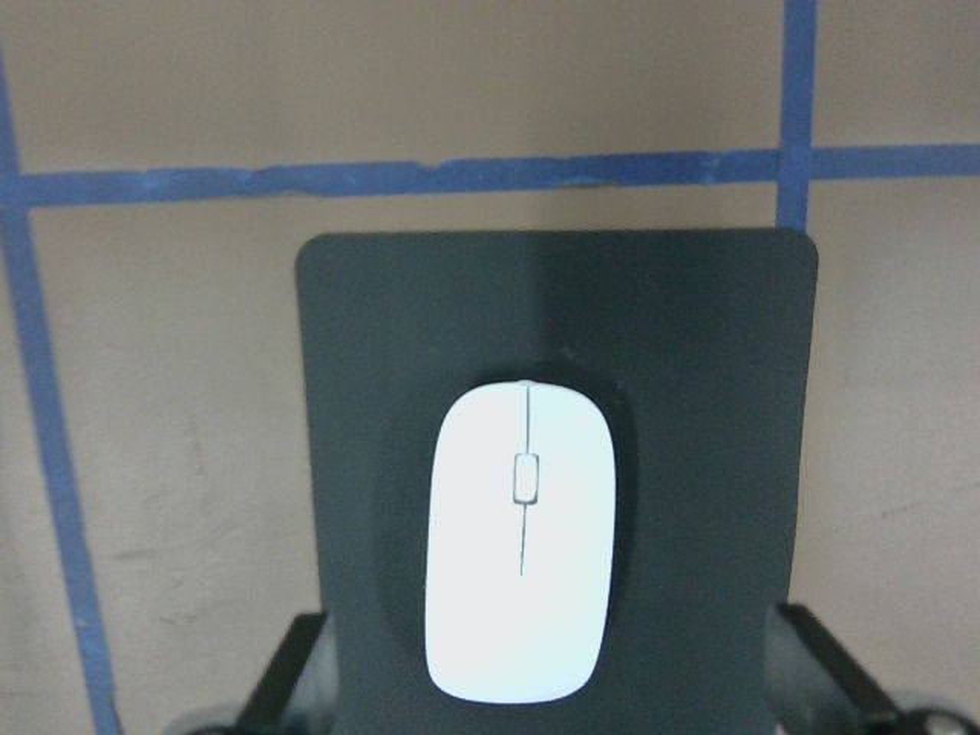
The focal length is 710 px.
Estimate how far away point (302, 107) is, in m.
0.208
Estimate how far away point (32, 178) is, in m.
0.208
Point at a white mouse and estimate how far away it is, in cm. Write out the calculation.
Position in the image: (522, 506)
Opposite edges: (429, 537), (611, 547)
Apparent span = sqrt((611 - 429)^2 + (547 - 537)^2) = 182 px
Physical span ≈ 5.7 cm
Depth = focal length * physical span / apparent span = 710 * 5.7 / 182 = 22.2 cm
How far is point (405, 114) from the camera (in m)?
0.209
